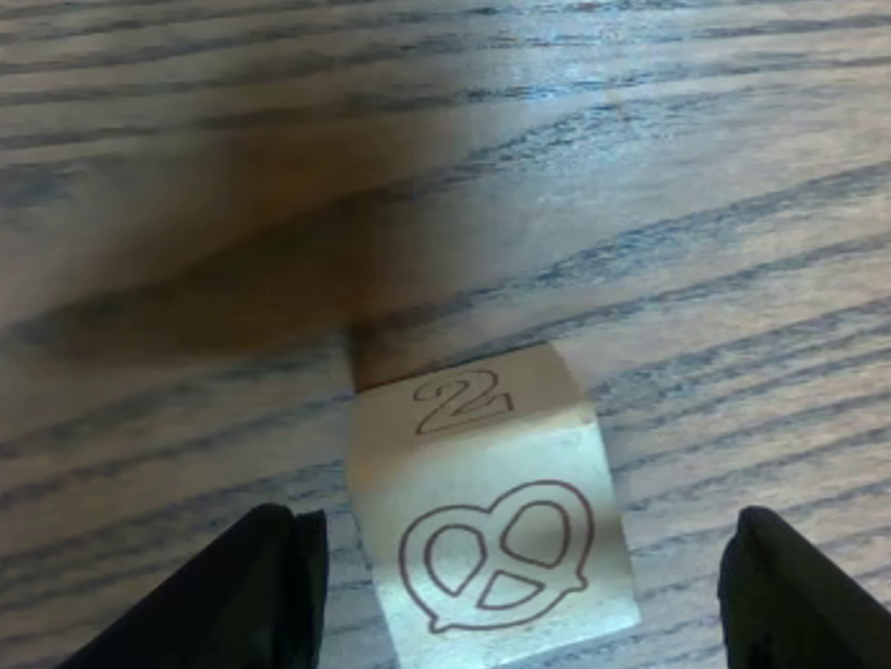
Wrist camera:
Operator: Which sits further from the lens, the table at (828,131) or the single cube?
Robot: table
Operator: Not the length, the width: how wide is the single cube in inches? Leave out the unit.
Robot: 1.2
